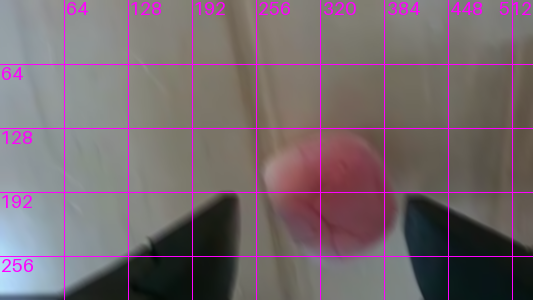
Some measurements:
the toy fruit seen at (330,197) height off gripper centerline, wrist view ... Up by 0.012 m
